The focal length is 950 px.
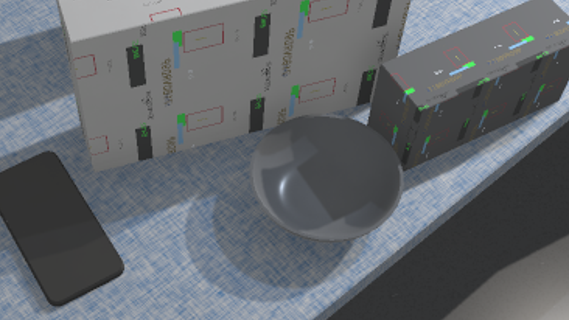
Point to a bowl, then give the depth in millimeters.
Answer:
(327, 177), 876 millimeters

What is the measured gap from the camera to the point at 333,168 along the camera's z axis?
34.73 inches

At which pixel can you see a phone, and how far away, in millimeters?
(55, 229), 821 millimeters

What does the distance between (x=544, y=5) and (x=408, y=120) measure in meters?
0.172

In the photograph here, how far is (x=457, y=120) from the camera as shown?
865 millimetres

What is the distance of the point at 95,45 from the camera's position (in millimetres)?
733

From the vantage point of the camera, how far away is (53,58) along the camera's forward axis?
3.100ft

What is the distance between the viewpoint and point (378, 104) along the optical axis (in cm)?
87.7

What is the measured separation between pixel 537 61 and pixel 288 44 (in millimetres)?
217

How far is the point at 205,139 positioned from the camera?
0.886m

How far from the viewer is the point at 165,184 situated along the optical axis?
34.08 inches

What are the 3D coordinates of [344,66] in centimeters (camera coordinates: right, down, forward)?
(5.3, -8.5, 87.1)

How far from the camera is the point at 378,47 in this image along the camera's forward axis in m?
0.866

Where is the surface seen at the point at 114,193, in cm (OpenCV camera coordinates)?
(-15.6, 3.0, 85.6)

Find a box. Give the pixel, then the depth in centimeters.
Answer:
(235, 39), 78.8 centimeters
